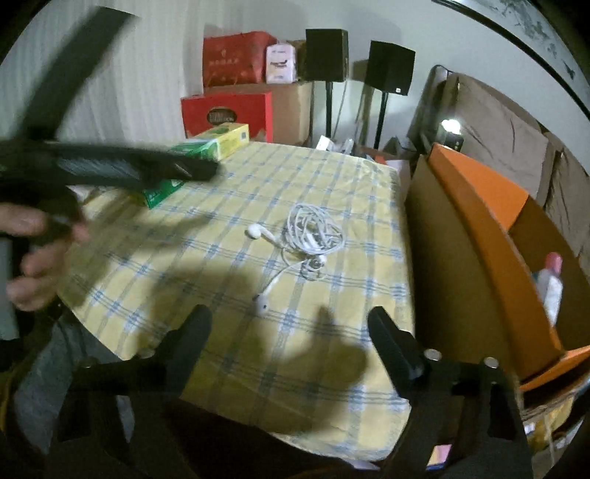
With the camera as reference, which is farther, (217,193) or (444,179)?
(217,193)

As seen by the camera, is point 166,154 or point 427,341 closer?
point 166,154

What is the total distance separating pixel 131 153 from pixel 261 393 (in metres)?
0.15

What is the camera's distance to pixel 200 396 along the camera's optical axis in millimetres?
113

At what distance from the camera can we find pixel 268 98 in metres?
0.61

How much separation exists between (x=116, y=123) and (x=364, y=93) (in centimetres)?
102.7

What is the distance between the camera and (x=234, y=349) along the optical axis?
0.14 m

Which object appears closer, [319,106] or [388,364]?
[388,364]

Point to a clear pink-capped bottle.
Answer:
(551, 284)

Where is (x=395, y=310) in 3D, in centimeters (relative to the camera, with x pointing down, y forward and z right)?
(5.4, 16.4, 8.5)

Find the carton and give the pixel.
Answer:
[207,151]

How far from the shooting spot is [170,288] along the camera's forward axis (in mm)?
172

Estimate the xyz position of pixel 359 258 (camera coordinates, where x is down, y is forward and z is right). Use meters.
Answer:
(0.013, 0.204, 0.065)

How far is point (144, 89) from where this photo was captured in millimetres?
411

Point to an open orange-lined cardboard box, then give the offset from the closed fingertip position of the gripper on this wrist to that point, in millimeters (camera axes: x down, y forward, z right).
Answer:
[479, 251], offset (-31, -4, 141)

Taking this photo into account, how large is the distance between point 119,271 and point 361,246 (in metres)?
0.24

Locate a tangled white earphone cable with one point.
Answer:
[313,236]

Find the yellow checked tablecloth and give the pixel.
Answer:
(229, 280)

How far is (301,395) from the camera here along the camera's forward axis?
0.12 meters

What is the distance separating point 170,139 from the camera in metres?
0.59

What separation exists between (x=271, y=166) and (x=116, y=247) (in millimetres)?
245

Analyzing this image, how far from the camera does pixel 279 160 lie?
1.133ft
